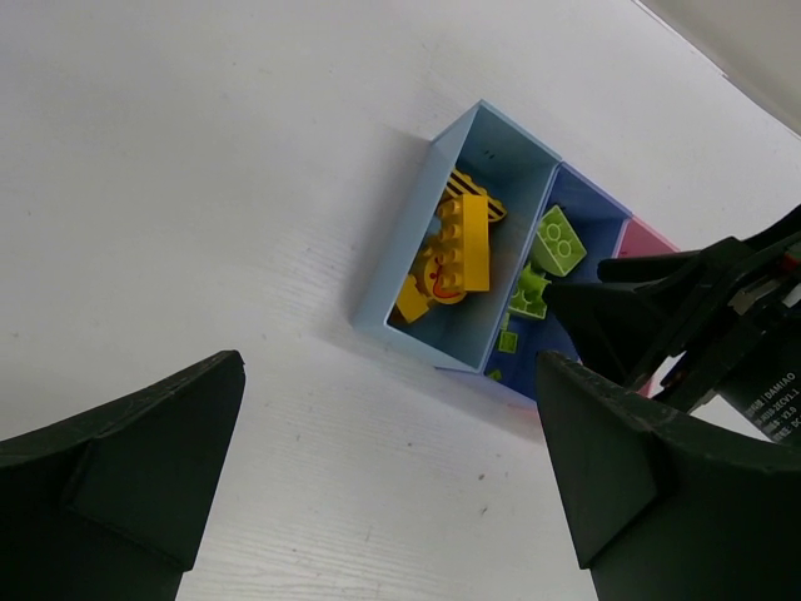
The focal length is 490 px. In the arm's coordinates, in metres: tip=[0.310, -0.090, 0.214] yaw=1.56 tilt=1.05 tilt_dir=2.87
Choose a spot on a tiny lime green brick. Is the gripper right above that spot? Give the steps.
Tiny lime green brick: pixel (557, 251)
Going straight down, the gripper lands at: (274, 359)
Offset right in the image ≈ 0.206 m
Offset up in the image ≈ 0.083 m
Image right, in the arm's axes = (cos(yaw), sin(yaw)) = (cos(1.56), sin(1.56)) = (0.011, 1.000)
Image up, in the arm's axes = (-sin(yaw), cos(yaw)) = (-1.000, 0.011)
Move = offset right × image right + offset up × image up = 0.206 × (0.011, 1.000) + 0.083 × (-1.000, 0.011) = (-0.081, 0.207) m
New position = tip + move = (0.310, -0.090) + (-0.081, 0.207) = (0.229, 0.117) m
Length of the move = √((-0.081)² + 0.207²) = 0.222 m
Lined up (within 0.02 m)? 0.222 ≥ 0.02, so no
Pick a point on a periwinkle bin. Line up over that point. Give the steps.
Periwinkle bin: pixel (507, 162)
Going straight down, the gripper lands at: (274, 359)
Offset right in the image ≈ 0.161 m
Offset up in the image ≈ 0.149 m
Image right, in the arm's axes = (cos(yaw), sin(yaw)) = (cos(1.56), sin(1.56)) = (0.011, 1.000)
Image up, in the arm's axes = (-sin(yaw), cos(yaw)) = (-1.000, 0.011)
Move = offset right × image right + offset up × image up = 0.161 × (0.011, 1.000) + 0.149 × (-1.000, 0.011) = (-0.147, 0.163) m
New position = tip + move = (0.310, -0.090) + (-0.147, 0.163) = (0.163, 0.073) m
Length of the move = √((-0.147)² + 0.163²) = 0.219 m
Lined up before moving (within 0.02 m)? 0.219 ≥ 0.02, so no
